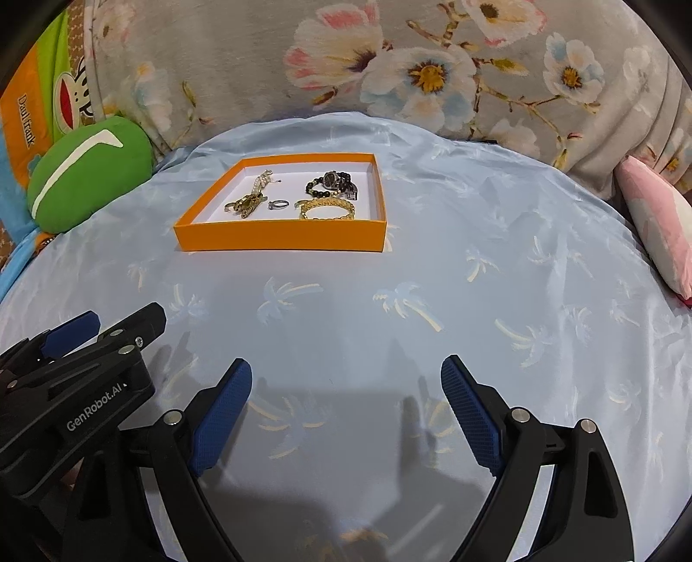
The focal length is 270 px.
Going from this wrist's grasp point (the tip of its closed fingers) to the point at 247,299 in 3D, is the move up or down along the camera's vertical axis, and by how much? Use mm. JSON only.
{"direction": "up", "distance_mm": 30}

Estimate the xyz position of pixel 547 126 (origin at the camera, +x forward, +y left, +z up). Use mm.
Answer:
(358, -415, 342)

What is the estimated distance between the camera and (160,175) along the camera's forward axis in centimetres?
38.4

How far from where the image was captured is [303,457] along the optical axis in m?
0.12

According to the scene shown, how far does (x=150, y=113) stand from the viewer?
0.38 metres

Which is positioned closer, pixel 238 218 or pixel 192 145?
pixel 238 218

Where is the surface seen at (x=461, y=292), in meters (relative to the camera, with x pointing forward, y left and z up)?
(0.202, -0.091, -0.002)

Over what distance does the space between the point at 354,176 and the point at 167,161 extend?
1.571 ft

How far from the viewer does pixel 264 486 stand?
10.1cm

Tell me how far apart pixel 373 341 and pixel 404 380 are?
0.03 meters

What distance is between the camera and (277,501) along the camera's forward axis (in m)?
0.10

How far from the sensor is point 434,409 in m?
0.13

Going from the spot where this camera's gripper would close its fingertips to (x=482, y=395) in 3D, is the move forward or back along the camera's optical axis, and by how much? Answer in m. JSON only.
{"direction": "back", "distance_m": 0.049}

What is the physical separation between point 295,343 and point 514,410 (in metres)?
0.13

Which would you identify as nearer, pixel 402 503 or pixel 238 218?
pixel 402 503

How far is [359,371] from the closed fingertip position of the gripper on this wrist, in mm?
28

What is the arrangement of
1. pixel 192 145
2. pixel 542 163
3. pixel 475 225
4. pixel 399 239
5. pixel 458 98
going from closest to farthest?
pixel 399 239, pixel 475 225, pixel 458 98, pixel 542 163, pixel 192 145

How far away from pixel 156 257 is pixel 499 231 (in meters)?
0.39

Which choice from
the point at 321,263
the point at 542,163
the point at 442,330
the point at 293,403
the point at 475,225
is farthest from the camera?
the point at 542,163

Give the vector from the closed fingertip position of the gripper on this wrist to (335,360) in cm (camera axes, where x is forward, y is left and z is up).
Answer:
(3.0, 0.9, -0.6)

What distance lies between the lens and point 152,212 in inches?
12.48

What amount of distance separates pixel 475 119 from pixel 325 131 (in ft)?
1.00

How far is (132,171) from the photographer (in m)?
0.39

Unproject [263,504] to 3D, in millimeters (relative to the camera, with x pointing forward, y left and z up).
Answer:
(94, 41, -103)

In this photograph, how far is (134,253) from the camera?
0.24 m

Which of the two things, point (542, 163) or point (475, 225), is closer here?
point (475, 225)

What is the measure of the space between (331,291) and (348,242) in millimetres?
54
